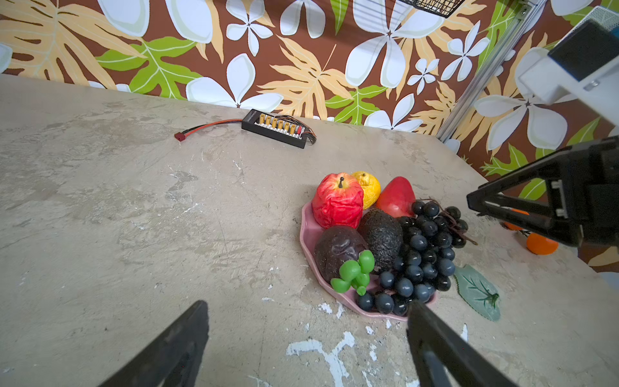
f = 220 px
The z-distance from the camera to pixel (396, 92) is 660 millimetres.
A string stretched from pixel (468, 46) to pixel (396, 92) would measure 229 millimetres.
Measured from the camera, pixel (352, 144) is 546 millimetres away.
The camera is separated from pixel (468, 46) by 627 millimetres.
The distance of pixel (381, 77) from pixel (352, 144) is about 228 millimetres.
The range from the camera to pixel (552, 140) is 554 millimetres.
